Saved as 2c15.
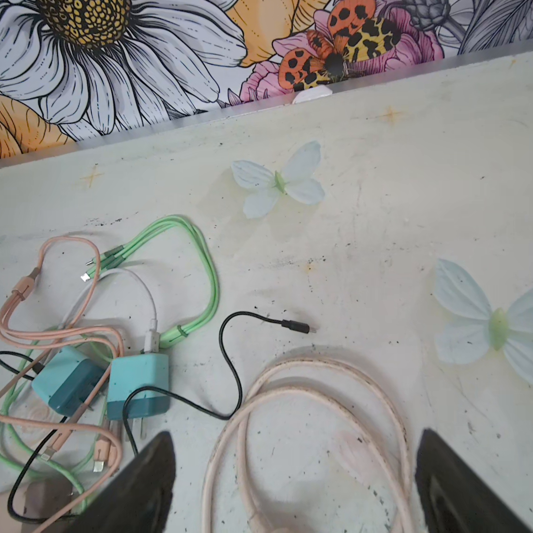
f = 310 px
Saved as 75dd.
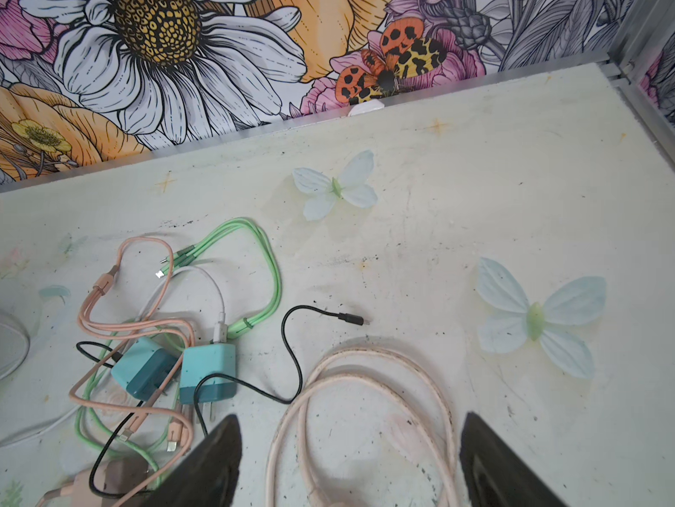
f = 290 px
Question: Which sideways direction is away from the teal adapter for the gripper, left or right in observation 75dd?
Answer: right

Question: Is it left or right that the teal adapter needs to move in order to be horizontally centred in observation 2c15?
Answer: right

